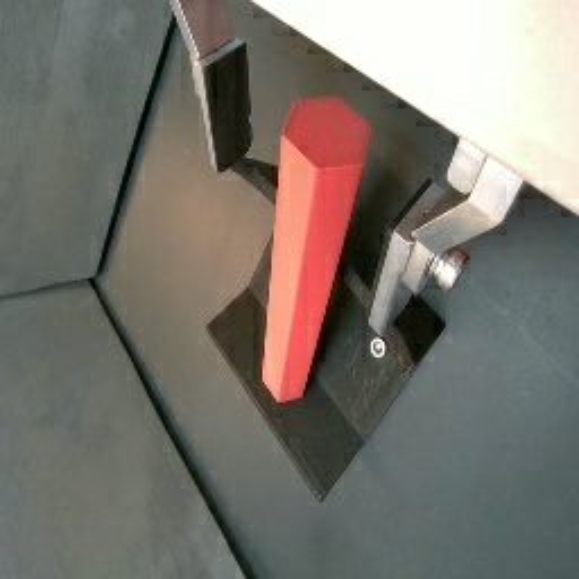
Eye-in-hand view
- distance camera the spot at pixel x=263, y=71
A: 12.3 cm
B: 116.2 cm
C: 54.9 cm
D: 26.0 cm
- D
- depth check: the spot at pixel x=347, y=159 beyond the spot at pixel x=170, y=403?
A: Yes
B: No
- B
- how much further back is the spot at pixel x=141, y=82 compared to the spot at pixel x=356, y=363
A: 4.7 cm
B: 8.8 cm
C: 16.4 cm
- B
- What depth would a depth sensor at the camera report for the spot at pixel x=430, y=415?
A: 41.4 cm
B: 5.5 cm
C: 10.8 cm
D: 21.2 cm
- D
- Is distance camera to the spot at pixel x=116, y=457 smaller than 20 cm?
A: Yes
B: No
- B
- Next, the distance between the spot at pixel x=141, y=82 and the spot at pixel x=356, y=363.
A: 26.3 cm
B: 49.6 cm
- A
